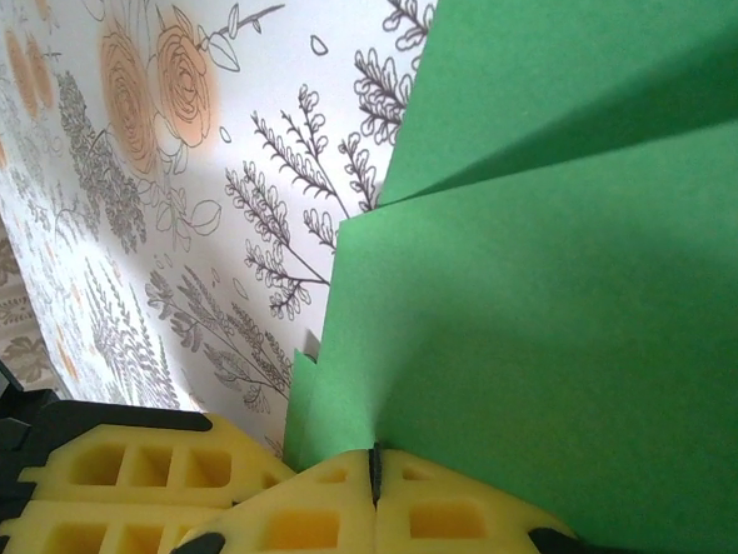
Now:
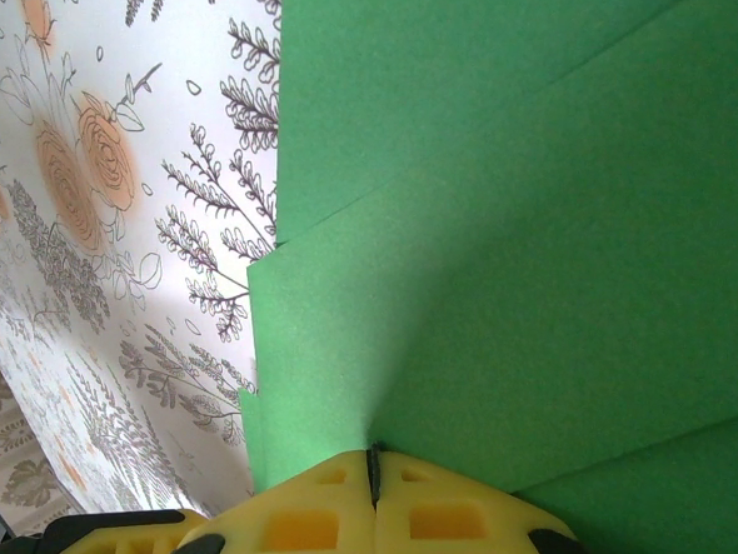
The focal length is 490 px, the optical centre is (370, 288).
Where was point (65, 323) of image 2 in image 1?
[93, 230]
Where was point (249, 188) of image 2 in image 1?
[357, 178]
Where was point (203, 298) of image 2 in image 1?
[262, 266]
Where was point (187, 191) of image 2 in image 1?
[274, 154]
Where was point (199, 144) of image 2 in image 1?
[306, 110]
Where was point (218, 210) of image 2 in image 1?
[308, 187]
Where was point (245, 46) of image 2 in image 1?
[405, 21]
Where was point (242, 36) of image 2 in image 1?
[404, 8]
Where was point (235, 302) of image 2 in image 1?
[301, 284]
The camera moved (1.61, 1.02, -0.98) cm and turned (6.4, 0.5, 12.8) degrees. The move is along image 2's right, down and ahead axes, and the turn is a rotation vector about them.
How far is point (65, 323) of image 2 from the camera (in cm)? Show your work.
Match in image 1: (93, 230)
Lens distortion: small
With the camera's turn undone = (93, 230) rotated by (-6.4, -0.5, -12.8) degrees = (87, 348)
Parallax in y = 348 - 323 = 25 px
Pixels from centre = 348 - 288 = 60 px
Depth = (focal length * move down - pixels from centre * move ahead) / parallax = (490 * 1.02 - 60 * (-0.98)) / 25 = (499.8 - (-58.8)) / 25 = 558.6 / 25 = 22.3 cm
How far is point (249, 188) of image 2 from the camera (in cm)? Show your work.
Match in image 1: (357, 178)
Lens distortion: small
With the camera's turn undone = (357, 178) rotated by (-6.4, -0.5, -12.8) degrees = (335, 240)
Parallax in x = 335 - 249 = 86 px
Pixels from centre = 335 - 370 = -35 px
Depth = (focal length * move right - pixels from centre * move ahead) / parallax = (490 * 1.61 - (-35) * (-0.98)) / 86 = (788.9 - 34.3) / 86 = 754.6 / 86 = 8.8 cm
